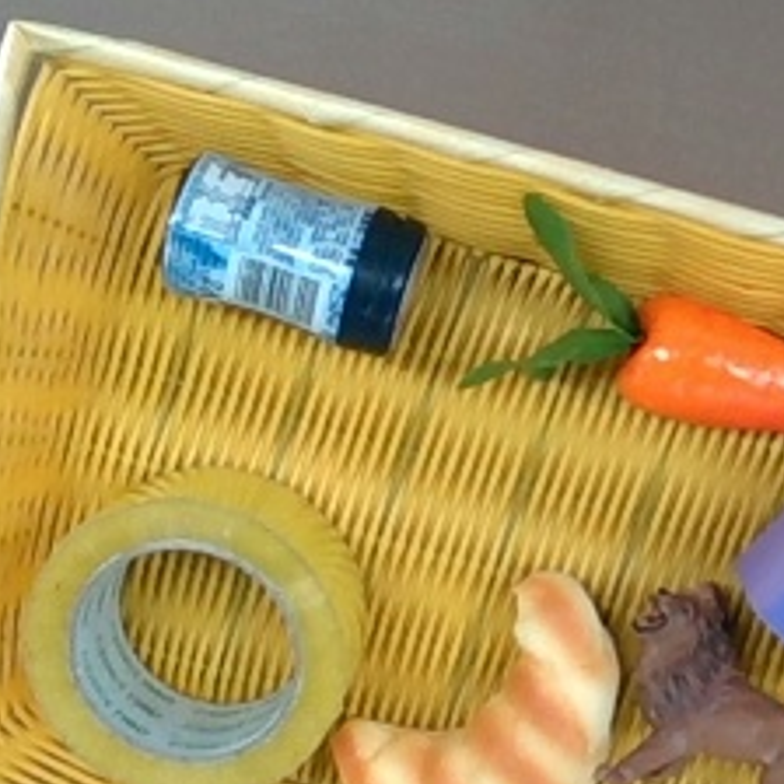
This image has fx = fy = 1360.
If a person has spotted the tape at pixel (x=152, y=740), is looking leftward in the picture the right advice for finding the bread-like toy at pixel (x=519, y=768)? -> no
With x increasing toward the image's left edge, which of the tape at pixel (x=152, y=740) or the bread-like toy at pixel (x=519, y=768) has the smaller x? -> the bread-like toy
